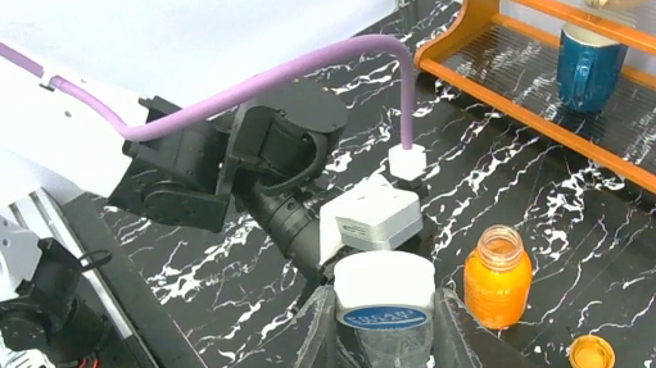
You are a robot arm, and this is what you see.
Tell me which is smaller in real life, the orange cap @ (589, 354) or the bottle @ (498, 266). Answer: orange cap
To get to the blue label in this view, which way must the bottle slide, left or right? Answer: left
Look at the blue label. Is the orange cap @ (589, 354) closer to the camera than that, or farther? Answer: farther
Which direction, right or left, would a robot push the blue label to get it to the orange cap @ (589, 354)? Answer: right
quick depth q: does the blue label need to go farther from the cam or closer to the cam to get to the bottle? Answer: farther
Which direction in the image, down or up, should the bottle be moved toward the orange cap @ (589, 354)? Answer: down
